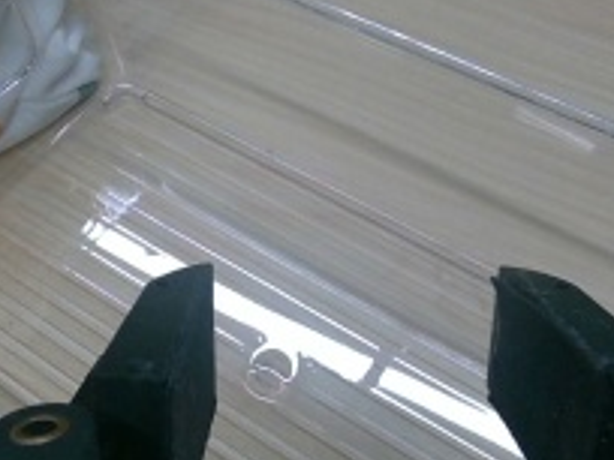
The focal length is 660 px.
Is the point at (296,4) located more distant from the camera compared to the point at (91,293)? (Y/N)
Y

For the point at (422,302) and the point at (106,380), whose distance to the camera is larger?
the point at (422,302)

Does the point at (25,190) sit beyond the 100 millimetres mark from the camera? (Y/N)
Y

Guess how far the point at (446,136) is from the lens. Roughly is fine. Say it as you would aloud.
two hundred sixty-eight millimetres

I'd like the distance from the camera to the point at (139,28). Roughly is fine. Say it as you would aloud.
three hundred two millimetres

